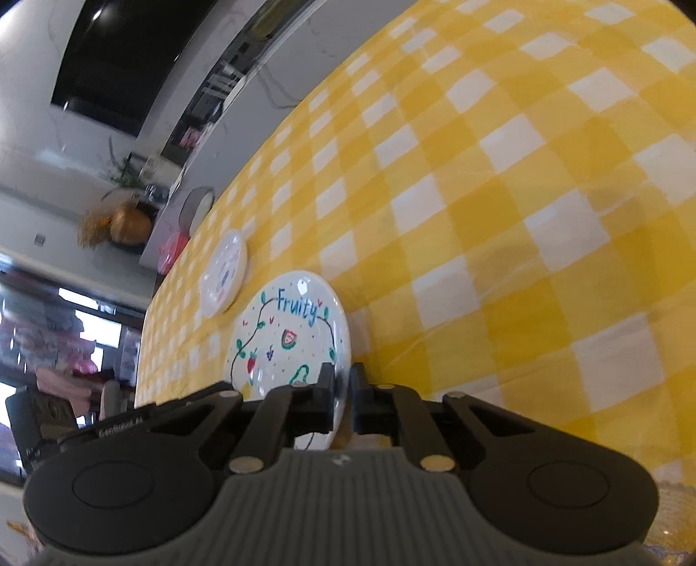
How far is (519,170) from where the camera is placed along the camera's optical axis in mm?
135

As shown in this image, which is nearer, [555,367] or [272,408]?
[272,408]

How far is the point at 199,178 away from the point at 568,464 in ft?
6.392

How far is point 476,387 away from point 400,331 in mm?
51

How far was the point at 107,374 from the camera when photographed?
4.667 feet

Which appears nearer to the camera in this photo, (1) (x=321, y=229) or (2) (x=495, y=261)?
(2) (x=495, y=261)

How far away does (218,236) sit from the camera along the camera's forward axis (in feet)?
1.380

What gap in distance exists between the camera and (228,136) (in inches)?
57.29

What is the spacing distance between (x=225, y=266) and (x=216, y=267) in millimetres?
21

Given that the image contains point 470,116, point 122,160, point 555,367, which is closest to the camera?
point 555,367

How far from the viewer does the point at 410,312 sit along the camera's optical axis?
163mm

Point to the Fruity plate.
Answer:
(289, 335)

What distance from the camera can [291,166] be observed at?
0.313 meters

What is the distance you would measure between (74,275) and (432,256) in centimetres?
275.9

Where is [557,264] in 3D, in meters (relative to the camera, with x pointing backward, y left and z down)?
(-0.113, -0.087, -0.012)

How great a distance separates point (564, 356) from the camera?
102 millimetres

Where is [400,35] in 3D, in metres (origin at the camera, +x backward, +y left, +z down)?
(-0.244, -0.055, -0.256)

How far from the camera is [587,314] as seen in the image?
0.327ft
